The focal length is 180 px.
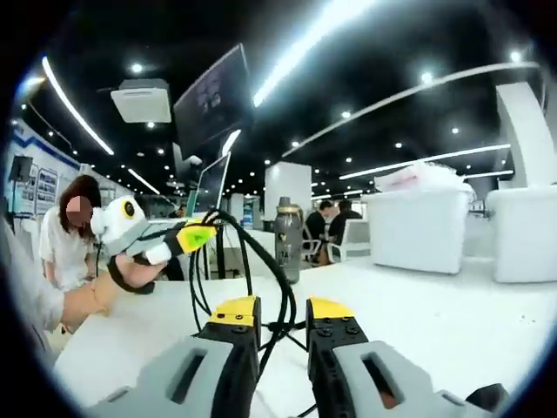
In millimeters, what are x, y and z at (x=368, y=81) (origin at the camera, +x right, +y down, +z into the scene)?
(1233, -1969, 2138)

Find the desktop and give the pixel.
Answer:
(435, 318)

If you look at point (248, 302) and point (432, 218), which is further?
point (432, 218)

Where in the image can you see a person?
(65, 239)

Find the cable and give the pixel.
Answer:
(283,283)

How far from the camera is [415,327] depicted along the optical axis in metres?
0.201

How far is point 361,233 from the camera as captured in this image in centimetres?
221.1

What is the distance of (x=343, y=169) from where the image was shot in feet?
18.677

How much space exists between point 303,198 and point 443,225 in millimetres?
4931

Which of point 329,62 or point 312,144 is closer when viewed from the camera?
point 329,62

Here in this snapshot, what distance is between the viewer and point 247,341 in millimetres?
59

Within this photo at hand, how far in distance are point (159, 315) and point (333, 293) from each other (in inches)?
15.48

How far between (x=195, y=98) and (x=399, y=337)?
1.082m

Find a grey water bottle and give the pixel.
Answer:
(287,239)

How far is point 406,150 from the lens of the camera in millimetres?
3979

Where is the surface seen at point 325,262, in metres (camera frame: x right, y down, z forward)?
(0.552, 0.806, 2.664)

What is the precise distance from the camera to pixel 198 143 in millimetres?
776

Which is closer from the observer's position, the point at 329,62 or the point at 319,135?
the point at 329,62

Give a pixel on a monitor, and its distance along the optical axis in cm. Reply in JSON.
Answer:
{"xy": [213, 187], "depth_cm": 67.9}

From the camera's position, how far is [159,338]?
0.561ft

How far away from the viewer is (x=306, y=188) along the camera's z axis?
544.3 centimetres

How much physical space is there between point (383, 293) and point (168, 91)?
9.615 feet
